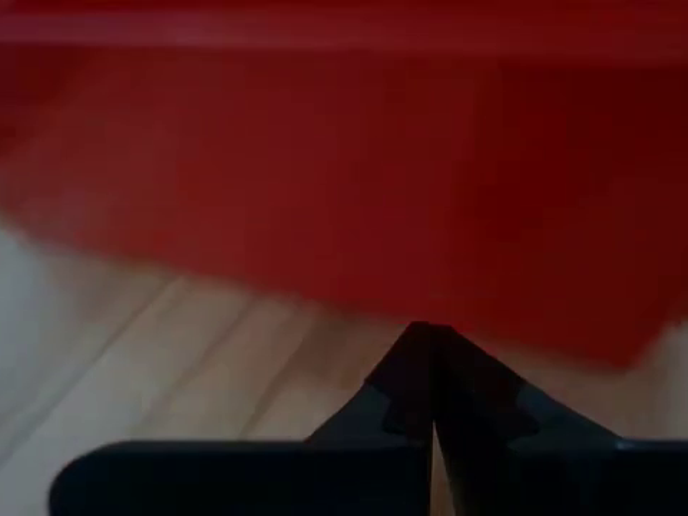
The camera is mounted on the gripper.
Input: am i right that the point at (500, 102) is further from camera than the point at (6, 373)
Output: nope
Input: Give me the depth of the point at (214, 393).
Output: 0.155 m
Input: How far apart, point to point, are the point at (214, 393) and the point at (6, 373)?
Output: 0.087 m
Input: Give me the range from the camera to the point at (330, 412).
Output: 0.141 m
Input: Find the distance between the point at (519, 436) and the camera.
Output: 0.056 m
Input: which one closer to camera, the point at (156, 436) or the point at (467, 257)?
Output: the point at (467, 257)
